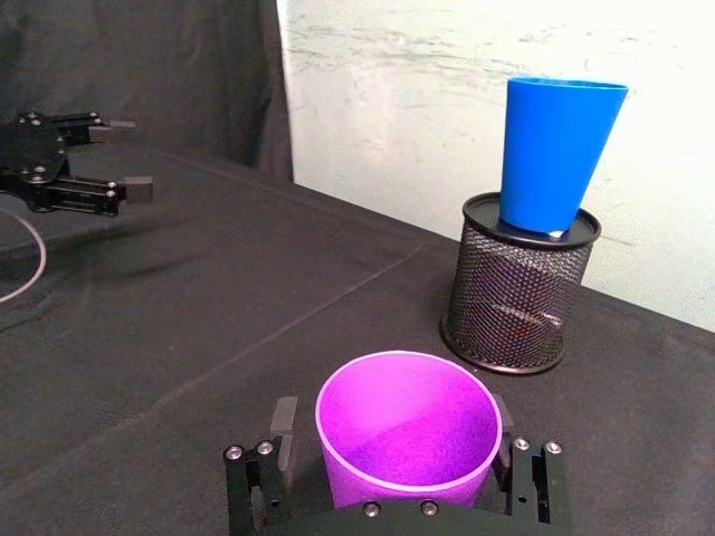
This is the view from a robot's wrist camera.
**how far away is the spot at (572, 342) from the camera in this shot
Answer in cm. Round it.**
33 cm

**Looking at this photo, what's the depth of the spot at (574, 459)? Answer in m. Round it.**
0.24 m

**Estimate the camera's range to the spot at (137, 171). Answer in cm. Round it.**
65 cm

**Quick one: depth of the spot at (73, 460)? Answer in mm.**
222 mm

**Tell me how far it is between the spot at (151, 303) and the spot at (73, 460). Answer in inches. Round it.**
6 in

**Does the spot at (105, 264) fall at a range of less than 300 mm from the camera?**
no

